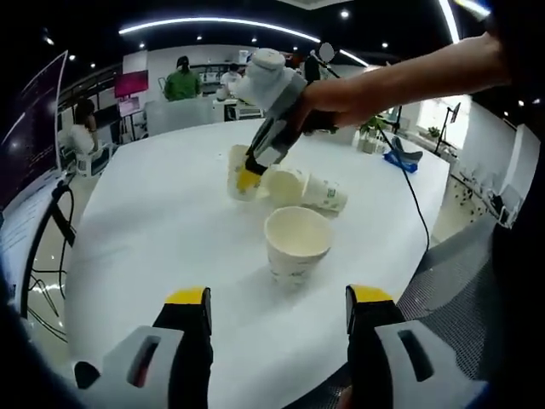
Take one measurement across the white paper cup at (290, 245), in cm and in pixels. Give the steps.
Real span ~ 6.9 cm
Edge pixels: (268, 248), (331, 240)
Span in the image = sqrt((331 - 268)**2 + (248 - 240)**2) = 64 px
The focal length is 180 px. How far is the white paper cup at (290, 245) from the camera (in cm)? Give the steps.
Distance from the camera = focal length * real span / span in the image = 180 * 6.9 / 64 = 19.4 cm
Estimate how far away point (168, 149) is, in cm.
63.6
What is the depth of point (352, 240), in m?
0.31
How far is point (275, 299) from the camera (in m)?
0.22
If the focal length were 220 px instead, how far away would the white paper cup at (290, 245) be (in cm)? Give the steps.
Distance from the camera = focal length * real span / span in the image = 220 * 6.9 / 64 = 23.7 cm
